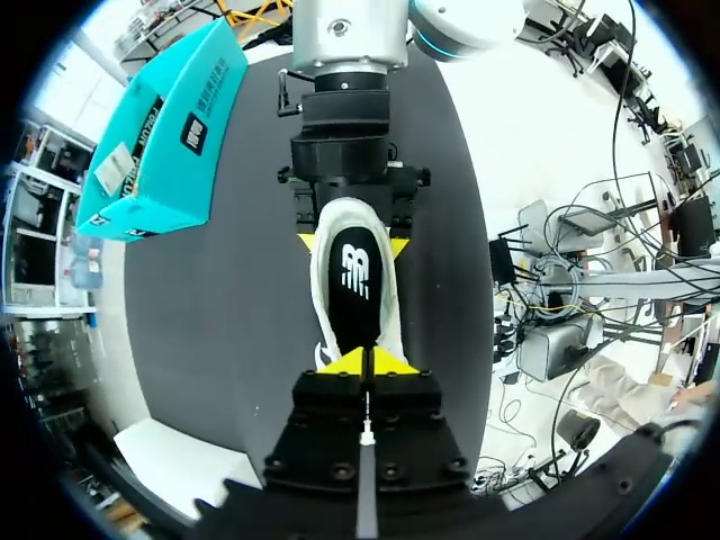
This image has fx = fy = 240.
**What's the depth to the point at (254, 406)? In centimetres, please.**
28.8 cm

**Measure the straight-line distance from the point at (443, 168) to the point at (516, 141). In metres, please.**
1.319 m

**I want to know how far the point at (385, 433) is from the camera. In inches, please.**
2.1 in

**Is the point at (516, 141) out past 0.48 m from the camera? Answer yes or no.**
Yes

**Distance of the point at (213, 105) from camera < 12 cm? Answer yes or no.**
No

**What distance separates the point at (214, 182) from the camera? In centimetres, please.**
31.8 cm

